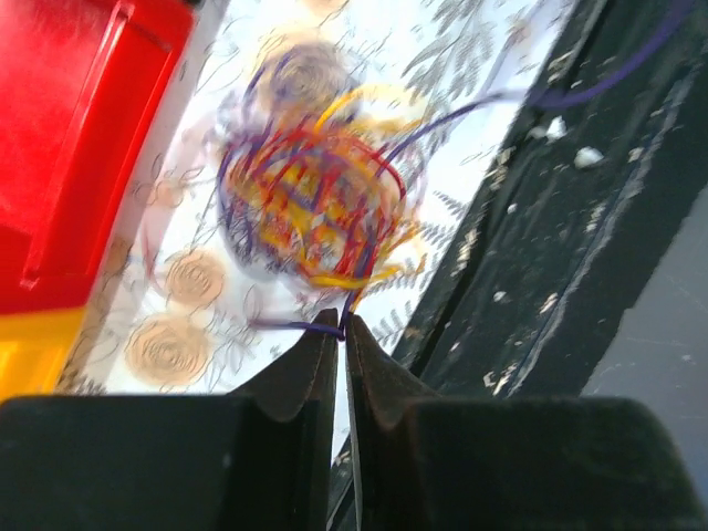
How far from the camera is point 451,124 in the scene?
0.216m

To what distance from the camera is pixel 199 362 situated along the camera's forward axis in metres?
0.223

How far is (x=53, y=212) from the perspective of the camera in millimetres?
146

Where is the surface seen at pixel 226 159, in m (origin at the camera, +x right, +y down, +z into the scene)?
(-0.054, -0.050, 0.196)

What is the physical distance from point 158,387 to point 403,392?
18.0 centimetres

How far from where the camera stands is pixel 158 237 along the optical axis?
0.200 metres

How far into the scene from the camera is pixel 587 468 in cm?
3.0

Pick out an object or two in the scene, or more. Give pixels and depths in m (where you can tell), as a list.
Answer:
- black rail (553, 221): 0.251 m
- cables (316, 206)

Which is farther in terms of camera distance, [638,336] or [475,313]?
[638,336]

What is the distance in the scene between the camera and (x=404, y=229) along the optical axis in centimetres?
22.7

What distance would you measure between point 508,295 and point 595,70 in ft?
0.430

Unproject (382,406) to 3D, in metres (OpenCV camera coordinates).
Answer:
(0.006, 0.023, 0.071)

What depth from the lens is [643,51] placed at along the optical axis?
9.08 inches

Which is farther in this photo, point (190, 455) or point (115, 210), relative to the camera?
point (115, 210)

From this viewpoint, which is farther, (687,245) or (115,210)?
(687,245)

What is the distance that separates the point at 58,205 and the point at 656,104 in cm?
29.7

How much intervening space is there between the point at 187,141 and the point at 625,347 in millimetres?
299

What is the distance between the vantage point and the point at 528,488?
3.0cm
